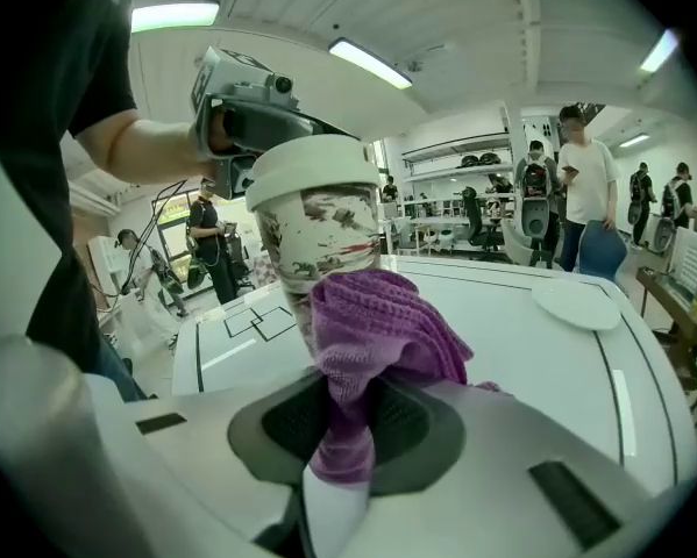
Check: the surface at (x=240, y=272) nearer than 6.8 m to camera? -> Yes
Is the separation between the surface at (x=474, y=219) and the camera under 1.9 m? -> No
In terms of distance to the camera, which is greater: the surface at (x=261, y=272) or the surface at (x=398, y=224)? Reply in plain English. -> The surface at (x=398, y=224) is deeper.
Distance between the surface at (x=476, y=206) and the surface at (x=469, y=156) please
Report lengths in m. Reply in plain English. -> They're about 1.15 m apart.
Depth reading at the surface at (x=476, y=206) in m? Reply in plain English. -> About 2.51 m from the camera.
